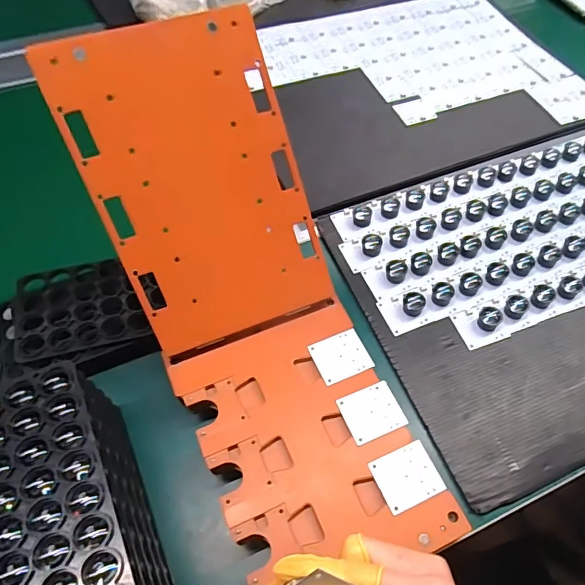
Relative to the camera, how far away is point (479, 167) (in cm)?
55.9

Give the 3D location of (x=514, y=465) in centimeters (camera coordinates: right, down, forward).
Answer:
(19.3, 15.1, 35.0)

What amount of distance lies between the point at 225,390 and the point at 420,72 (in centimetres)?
55.8

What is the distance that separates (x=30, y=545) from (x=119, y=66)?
1.071ft

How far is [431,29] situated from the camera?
74.9 cm

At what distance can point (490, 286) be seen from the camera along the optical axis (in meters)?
0.464

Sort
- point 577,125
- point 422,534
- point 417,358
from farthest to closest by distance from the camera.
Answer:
point 577,125
point 417,358
point 422,534

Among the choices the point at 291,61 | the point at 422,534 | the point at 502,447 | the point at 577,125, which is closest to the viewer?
the point at 422,534

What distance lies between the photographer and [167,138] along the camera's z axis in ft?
1.249

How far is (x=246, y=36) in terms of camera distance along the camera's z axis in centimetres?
38.7

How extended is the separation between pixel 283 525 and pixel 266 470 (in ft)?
0.146

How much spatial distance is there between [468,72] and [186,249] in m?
0.530

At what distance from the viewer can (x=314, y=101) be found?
64.9cm

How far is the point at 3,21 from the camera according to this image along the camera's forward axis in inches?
84.49

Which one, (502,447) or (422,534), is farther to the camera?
(502,447)

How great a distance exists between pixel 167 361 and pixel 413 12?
70.3 centimetres

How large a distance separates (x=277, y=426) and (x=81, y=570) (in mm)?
163

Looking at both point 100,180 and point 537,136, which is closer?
point 100,180

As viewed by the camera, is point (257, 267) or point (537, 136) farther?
point (537, 136)

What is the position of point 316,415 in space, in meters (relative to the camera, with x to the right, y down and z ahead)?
(0.022, 0.106, 0.367)

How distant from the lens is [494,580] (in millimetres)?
609

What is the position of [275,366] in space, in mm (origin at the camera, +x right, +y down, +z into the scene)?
(-13, 70, 398)

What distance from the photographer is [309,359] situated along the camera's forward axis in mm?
400
